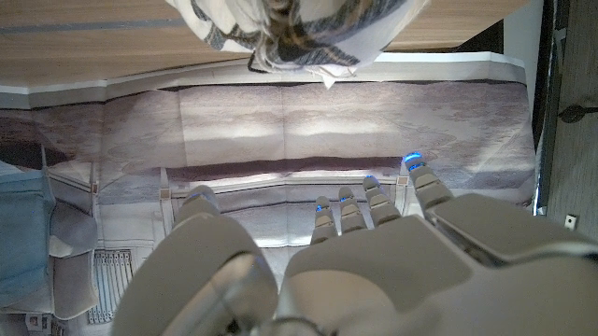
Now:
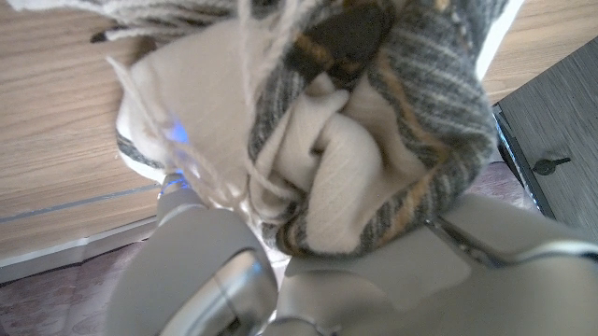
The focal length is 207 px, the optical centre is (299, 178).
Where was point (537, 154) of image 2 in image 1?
[573, 98]
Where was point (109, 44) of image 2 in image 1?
out of view
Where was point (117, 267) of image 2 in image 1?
[137, 109]
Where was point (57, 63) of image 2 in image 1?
out of view
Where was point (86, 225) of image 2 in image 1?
[103, 62]
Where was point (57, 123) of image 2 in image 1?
out of view
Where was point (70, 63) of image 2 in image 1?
out of view
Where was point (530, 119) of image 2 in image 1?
[591, 53]
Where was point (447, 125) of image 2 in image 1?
out of view
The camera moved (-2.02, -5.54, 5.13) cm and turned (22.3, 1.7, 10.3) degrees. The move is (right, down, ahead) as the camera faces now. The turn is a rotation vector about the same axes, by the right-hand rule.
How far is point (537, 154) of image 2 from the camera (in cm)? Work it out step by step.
Match in image 1: (573, 98)
Lens distortion: small, but non-square pixels can throw off triangulation
Depth by eye ≈ 131.5 cm
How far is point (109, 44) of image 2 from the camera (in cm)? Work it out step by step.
Match in image 1: out of view, so can't triangulate
Depth by eye ≈ 12.1 cm
